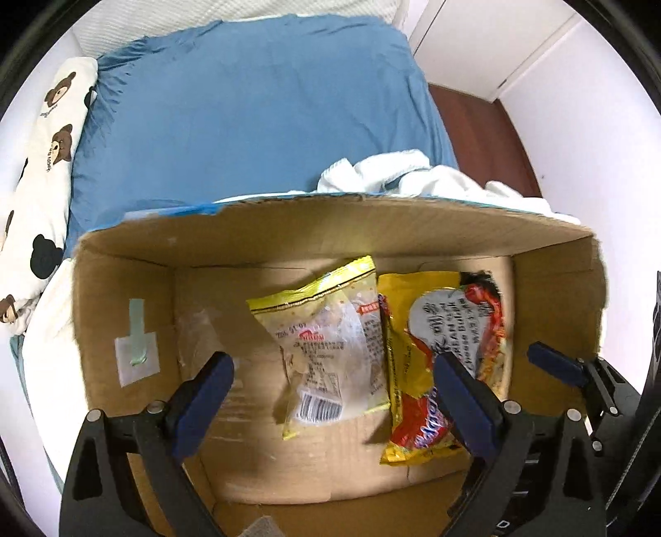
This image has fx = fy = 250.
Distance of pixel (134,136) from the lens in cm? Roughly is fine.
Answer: 48 centimetres
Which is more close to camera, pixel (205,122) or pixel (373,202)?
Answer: pixel (373,202)
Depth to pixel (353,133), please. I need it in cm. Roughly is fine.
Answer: 55 centimetres
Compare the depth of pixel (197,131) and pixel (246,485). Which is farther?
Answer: pixel (197,131)
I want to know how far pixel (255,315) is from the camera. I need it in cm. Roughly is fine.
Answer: 15 centimetres
